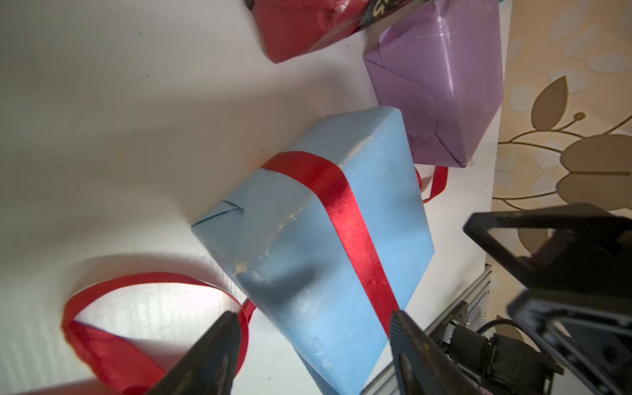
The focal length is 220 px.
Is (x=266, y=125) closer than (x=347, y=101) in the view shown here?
Yes

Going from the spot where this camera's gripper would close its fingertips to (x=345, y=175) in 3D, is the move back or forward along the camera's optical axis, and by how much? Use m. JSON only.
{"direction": "forward", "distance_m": 0.026}

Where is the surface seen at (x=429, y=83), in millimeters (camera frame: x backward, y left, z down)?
(-193, -100, -93)

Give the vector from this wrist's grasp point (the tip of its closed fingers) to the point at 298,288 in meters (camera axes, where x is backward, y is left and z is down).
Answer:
(-0.010, 0.008, -0.010)

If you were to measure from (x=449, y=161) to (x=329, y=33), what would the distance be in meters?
0.18

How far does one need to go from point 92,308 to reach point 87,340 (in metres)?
0.01

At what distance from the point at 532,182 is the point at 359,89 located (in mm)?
610

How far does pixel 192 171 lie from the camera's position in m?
0.14

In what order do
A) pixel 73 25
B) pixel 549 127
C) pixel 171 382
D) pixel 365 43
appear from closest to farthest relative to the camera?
pixel 171 382 → pixel 73 25 → pixel 365 43 → pixel 549 127

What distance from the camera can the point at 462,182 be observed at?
0.42 m

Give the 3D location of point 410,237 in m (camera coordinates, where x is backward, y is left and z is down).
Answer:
(-0.170, -0.073, 0.029)

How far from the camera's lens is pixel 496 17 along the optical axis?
22.4cm

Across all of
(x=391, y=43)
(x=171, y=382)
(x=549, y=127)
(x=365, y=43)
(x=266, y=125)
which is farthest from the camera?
(x=549, y=127)

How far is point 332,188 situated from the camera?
11.6cm

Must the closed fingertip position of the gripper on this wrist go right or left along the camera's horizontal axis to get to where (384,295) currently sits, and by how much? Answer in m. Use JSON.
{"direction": "right", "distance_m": 0.048}

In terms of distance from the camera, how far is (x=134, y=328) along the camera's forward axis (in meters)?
0.13

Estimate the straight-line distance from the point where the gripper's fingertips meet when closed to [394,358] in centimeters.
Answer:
3.4

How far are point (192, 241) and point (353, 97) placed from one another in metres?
0.18

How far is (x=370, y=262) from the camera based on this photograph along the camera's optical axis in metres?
0.14

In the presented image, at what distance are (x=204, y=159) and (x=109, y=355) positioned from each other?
114mm

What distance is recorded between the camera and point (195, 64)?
13.4cm

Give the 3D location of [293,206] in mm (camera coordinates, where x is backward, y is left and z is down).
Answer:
(-108, 11, 4)

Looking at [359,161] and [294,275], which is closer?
[294,275]

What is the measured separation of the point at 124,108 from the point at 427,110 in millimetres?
230

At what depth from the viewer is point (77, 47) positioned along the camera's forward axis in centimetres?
10.4

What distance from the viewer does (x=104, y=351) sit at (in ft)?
0.39

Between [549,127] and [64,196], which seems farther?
[549,127]
